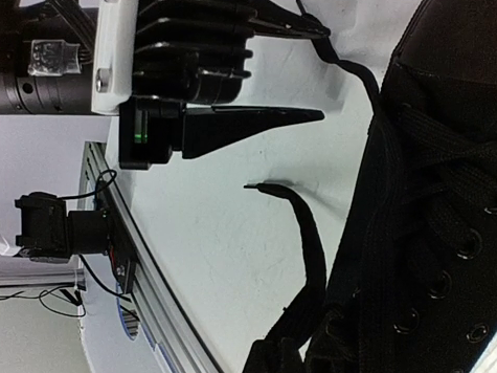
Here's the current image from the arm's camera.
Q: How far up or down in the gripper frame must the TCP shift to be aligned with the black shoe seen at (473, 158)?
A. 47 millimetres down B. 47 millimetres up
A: B. 47 millimetres up
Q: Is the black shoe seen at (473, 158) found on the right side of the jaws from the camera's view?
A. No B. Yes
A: B. Yes
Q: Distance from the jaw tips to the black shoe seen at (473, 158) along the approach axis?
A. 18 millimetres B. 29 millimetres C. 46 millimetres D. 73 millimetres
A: B. 29 millimetres
